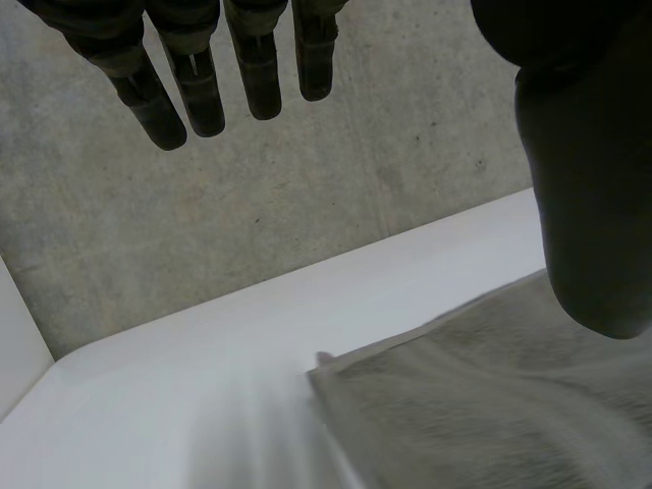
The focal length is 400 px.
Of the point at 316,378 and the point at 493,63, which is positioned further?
the point at 493,63

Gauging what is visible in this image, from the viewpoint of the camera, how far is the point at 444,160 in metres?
0.717

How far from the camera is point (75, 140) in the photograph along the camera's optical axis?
56.3 centimetres

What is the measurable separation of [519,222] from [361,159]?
0.267m

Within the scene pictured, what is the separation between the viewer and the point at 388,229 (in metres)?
0.712

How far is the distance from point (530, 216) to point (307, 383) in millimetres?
447

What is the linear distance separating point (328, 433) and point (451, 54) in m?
0.657

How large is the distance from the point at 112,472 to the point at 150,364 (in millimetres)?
179

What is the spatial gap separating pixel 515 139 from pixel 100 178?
2.339 ft

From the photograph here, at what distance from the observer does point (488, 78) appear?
71.1cm

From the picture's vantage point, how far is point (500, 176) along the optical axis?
2.468 ft

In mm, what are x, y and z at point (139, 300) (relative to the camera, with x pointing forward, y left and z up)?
(624, 294, -82)

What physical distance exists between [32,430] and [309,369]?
0.294 m

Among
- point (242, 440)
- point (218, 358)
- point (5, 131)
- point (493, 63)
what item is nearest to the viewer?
point (242, 440)

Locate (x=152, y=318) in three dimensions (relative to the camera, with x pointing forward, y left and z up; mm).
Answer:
(632, 277, -112)

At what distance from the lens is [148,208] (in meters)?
0.604

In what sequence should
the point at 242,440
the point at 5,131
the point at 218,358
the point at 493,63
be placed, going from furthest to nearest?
the point at 493,63 > the point at 5,131 > the point at 218,358 > the point at 242,440

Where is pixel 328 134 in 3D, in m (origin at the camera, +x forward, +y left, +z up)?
(0.655, -0.002, 0.185)

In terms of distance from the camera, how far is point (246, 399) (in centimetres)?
32.9

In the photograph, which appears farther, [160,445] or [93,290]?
[93,290]

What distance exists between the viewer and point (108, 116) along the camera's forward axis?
22.39 inches

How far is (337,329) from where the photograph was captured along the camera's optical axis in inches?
16.16

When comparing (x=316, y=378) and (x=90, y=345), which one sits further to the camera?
(x=90, y=345)
